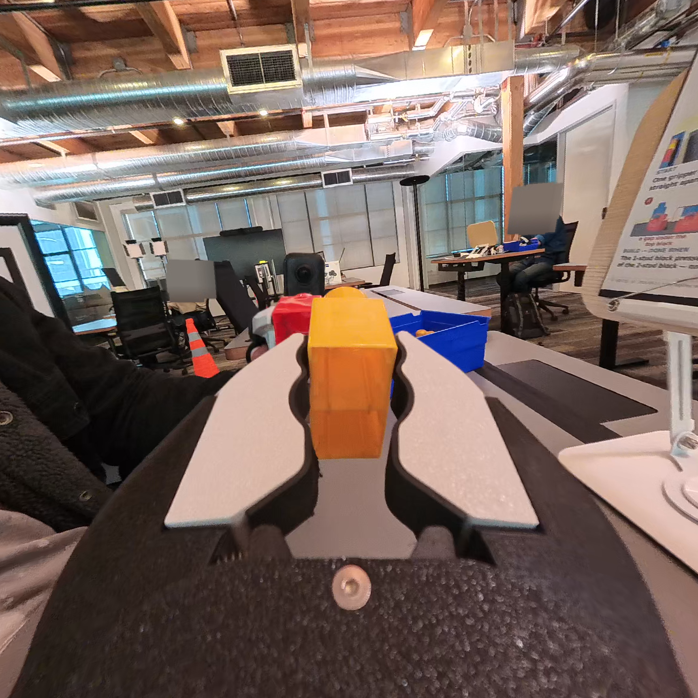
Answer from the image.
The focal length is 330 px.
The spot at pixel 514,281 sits 3.5 metres from the camera.
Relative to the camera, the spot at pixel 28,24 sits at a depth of 3.0 metres.
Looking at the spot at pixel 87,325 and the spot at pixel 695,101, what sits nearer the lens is the spot at pixel 695,101.
